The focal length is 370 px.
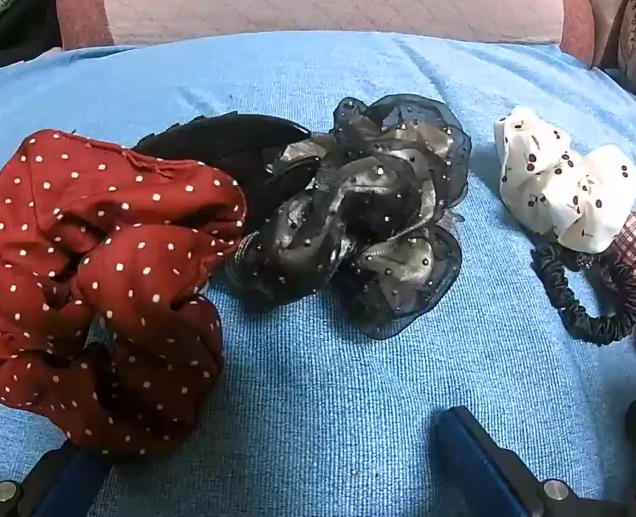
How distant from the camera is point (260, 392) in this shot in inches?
4.27

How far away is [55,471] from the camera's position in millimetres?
61

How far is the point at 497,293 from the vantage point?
0.136 meters

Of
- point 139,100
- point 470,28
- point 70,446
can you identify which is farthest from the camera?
point 470,28

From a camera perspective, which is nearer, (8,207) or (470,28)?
(8,207)

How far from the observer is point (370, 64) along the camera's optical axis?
0.926ft

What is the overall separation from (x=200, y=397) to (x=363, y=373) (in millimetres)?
51

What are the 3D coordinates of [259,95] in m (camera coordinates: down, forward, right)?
(-0.111, 0.234, -0.037)

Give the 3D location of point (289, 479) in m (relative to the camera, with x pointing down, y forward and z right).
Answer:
(0.061, 0.091, -0.007)

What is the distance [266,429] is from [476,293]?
92 mm

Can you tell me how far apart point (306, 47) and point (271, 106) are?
0.133 metres

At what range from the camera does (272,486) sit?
0.089 m

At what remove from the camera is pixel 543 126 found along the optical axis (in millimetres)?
154

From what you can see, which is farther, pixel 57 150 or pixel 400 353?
pixel 400 353

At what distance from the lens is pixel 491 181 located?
0.182 metres

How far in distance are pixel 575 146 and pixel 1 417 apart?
1.178 feet

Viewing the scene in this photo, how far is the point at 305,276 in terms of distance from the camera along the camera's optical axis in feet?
0.302

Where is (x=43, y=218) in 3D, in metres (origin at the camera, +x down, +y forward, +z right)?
(-0.012, 0.074, -0.067)

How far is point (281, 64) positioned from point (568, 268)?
252 millimetres

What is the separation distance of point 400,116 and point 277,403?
0.104 metres

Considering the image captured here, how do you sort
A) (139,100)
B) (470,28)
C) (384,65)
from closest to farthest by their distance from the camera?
(139,100), (384,65), (470,28)

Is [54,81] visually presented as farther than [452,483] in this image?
Yes

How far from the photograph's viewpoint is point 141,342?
76mm
